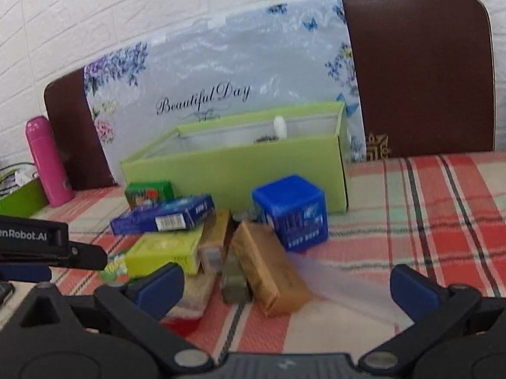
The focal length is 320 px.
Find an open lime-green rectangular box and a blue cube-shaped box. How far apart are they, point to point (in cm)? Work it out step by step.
Open lime-green rectangular box: pixel (237, 166), depth ≈ 34.3 cm
Blue cube-shaped box: pixel (294, 212), depth ≈ 28.2 cm
Gap across the image ≈ 7.3 cm
Depth gap = 34.3 - 28.2 = 6.1 cm
Total distance = √(gap across the image² + depth gap²) = √(7.3² + 6.1²) = 9.5 cm
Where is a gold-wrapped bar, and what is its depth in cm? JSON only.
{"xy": [274, 268], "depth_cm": 23.7}
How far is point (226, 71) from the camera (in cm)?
46.0
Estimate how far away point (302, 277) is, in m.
0.263
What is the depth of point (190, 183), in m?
0.366
